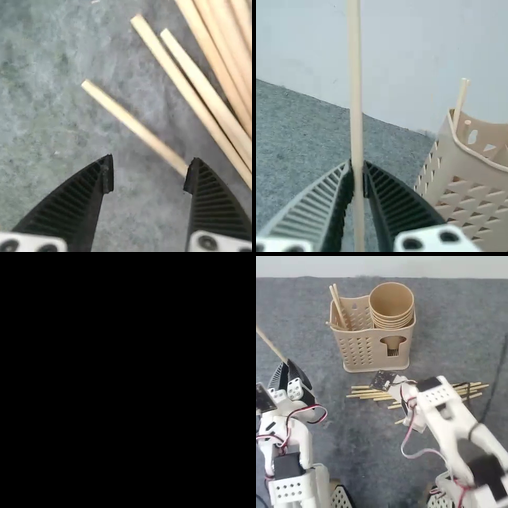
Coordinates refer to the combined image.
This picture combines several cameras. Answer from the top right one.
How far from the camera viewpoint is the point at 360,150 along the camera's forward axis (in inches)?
5.27

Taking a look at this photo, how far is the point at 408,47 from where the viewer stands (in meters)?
0.397

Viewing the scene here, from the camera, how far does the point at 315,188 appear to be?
0.102 metres

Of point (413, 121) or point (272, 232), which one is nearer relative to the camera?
point (272, 232)

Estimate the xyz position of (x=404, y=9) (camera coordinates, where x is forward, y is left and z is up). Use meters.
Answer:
(0.370, -0.034, 0.181)

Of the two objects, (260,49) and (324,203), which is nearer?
(324,203)

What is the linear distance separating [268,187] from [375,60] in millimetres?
271

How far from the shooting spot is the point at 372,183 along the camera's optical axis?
11.0 cm

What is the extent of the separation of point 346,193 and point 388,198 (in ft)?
0.079

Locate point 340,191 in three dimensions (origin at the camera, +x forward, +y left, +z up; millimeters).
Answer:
(103, 18, -28)

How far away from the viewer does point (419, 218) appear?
0.284ft

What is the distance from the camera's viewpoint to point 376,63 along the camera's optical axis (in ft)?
1.376

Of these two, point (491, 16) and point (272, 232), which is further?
point (491, 16)

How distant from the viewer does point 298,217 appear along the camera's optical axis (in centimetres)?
8.6

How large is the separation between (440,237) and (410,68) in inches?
14.46

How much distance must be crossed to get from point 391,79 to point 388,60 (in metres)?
0.034

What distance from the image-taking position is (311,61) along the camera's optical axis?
414 mm
